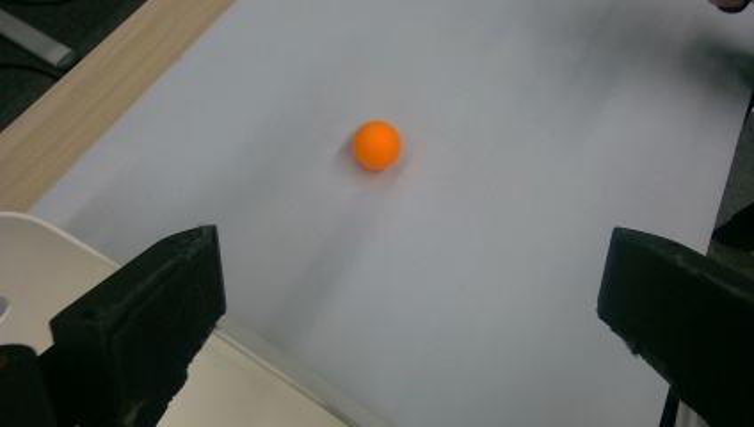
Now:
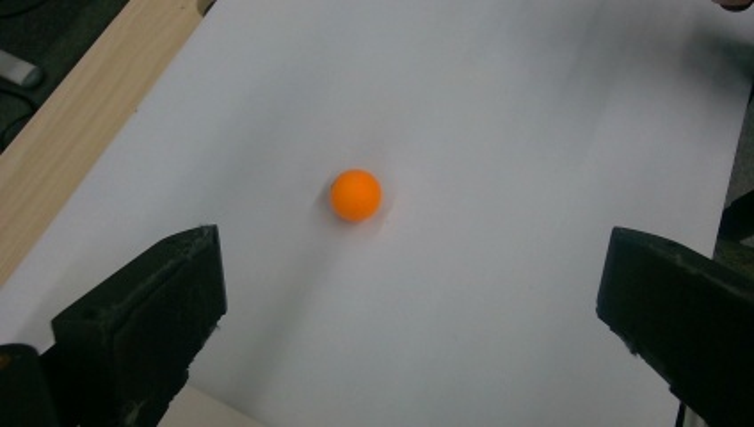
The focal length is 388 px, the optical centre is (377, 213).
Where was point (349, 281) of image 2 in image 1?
[363, 227]
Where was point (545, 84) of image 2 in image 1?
[556, 72]
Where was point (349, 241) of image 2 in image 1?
[366, 191]
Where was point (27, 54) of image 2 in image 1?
[66, 38]
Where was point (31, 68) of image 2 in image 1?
[67, 51]
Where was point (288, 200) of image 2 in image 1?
[312, 151]
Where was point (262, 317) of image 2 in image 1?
[278, 252]
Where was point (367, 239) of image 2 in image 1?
[382, 191]
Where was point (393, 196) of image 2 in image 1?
[410, 156]
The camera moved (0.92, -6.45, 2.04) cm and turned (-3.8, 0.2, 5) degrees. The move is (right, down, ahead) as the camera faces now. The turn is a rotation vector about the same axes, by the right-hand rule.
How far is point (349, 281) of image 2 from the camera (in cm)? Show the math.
Same point in image 1: (363, 227)
Lens distortion: small
Without the rotation = (363, 227) rotated by (3.8, -0.2, -5) degrees = (362, 203)
Shift in y = 203 − 281 = -78 px
Pixels from centre = 203 − 213 = -10 px
Depth = (focal length × move down − pixels from centre × move ahead) / shift = (388 × (-6.45) − (-10) × 2.04) / (-78) = (-2502.6 − (-20.4)) / (-78) = -2482.2 / (-78) = 31.8 cm
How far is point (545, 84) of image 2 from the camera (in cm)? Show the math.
Same point in image 1: (556, 72)
Lens distortion: small
Without the rotation = (556, 72) rotated by (3.8, -0.2, -5) degrees = (545, 27)
Shift in y = 27 − 84 = -57 px
Pixels from centre = 27 − 213 = -186 px
Depth = (focal length × move down − pixels from centre × move ahead) / shift = (388 × (-6.45) − (-186) × 2.04) / (-57) = (-2502.6 − (-379.44)) / (-57) = -2123.16 / (-57) = 37.2 cm
